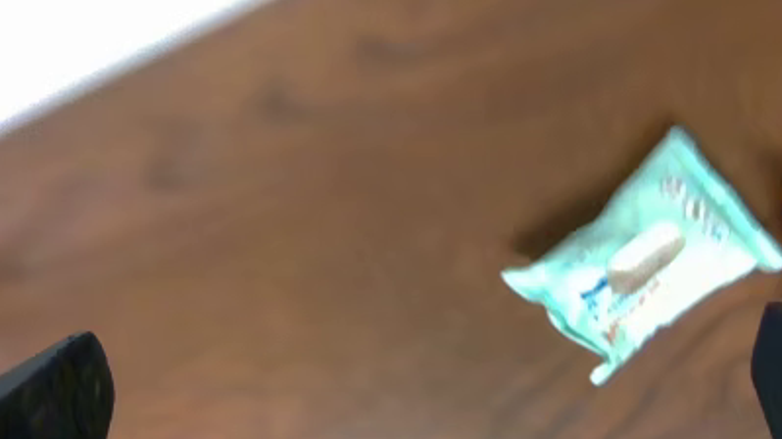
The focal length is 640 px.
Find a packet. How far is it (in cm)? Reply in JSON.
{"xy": [675, 240], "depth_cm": 32.6}
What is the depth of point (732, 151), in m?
0.353
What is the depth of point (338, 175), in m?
0.401
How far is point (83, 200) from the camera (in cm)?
43.6
